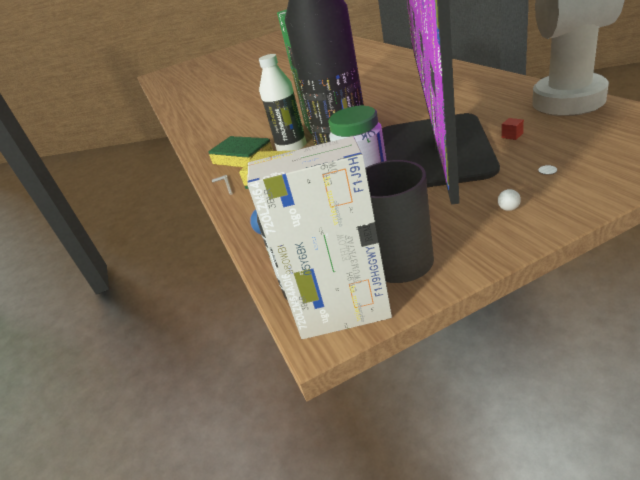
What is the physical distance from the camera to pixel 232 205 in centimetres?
73.4

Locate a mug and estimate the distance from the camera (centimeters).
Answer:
(401, 219), 45.8 centimeters

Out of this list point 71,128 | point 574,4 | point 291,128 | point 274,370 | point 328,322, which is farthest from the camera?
point 71,128

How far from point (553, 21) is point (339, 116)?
380 mm

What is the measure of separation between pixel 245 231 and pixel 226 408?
1.079 meters

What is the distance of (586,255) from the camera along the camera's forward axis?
176.1 cm

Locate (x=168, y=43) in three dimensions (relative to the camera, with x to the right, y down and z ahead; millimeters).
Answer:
(-1132, -1468, 3464)

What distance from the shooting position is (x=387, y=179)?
514 millimetres

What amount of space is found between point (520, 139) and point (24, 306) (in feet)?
8.028

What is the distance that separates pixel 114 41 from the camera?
3514 millimetres

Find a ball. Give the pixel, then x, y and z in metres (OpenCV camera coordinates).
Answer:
[509, 200], at (0.225, -0.047, 0.552)

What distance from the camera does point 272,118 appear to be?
2.690ft

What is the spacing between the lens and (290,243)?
0.402m

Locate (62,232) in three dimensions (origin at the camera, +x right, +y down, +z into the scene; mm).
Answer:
(-1142, -33, 2056)

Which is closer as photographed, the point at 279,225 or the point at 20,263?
the point at 279,225

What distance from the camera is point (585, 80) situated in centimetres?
71.6

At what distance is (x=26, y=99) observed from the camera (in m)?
3.924

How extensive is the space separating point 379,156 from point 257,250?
0.665ft

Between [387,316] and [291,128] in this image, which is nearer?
[387,316]
